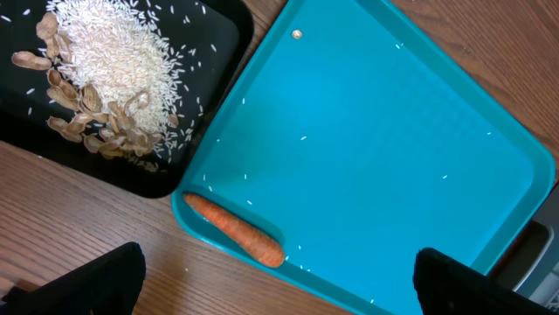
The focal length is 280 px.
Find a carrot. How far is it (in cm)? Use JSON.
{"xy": [257, 243], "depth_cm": 29.4}
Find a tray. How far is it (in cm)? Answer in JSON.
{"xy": [395, 167], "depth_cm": 33.0}
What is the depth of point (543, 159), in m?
0.356
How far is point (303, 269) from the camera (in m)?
0.339
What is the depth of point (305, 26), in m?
0.274
